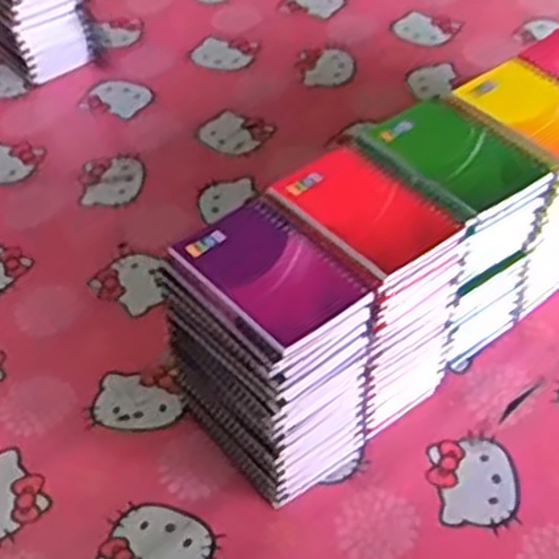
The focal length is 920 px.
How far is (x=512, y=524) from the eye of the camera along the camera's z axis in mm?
725

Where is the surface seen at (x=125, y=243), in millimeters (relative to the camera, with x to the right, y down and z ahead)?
(-160, -36, 958)

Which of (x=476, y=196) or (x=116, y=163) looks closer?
(x=476, y=196)

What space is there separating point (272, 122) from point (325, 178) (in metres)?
0.388

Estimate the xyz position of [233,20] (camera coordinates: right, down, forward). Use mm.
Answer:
(-63, -352, 1283)

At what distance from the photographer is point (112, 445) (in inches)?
30.75

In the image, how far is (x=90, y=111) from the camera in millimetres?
1138

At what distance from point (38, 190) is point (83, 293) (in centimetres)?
17.4

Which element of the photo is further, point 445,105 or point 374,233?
point 445,105

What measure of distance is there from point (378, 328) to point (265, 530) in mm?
188

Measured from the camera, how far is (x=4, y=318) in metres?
0.885

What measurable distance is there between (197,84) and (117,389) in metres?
0.496

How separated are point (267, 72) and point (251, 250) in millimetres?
597

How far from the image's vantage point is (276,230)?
27.01 inches

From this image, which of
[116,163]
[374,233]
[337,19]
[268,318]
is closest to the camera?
[268,318]

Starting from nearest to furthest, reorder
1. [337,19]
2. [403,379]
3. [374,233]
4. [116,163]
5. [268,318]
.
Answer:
[268,318], [374,233], [403,379], [116,163], [337,19]

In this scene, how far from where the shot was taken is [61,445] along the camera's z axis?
0.780m

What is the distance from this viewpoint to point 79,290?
2.998 ft

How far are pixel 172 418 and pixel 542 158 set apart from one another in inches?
14.88

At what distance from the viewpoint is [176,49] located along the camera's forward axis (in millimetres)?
1243

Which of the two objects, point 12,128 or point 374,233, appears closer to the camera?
point 374,233

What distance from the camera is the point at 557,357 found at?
860 millimetres

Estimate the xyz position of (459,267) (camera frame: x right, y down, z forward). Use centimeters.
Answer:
(14.2, -0.9, 72.9)
